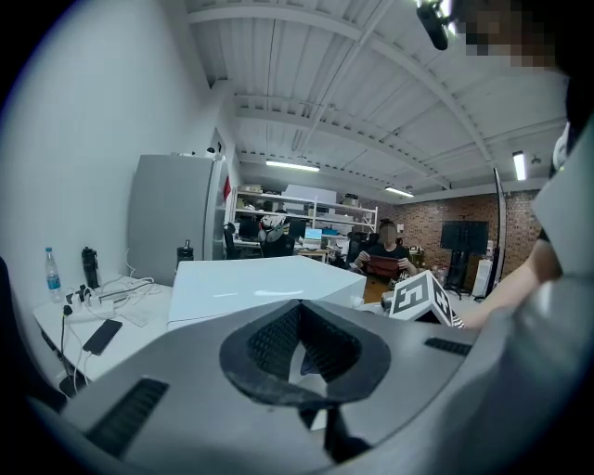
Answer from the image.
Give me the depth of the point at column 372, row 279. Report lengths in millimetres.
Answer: 1158 mm.
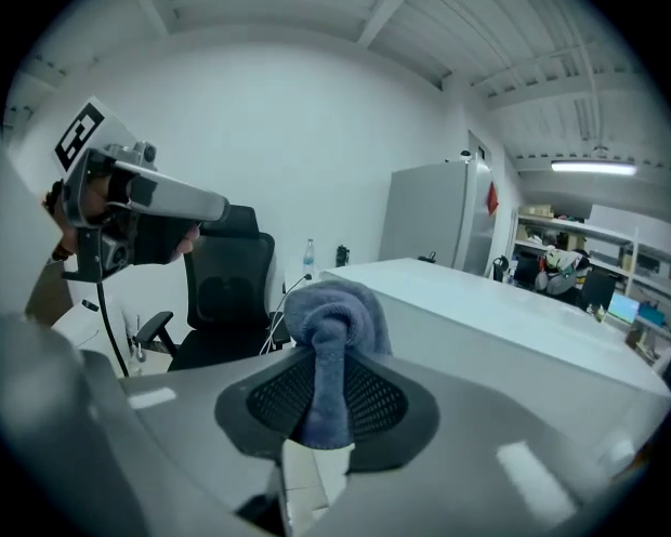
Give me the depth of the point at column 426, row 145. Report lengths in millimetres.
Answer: 1091 mm.
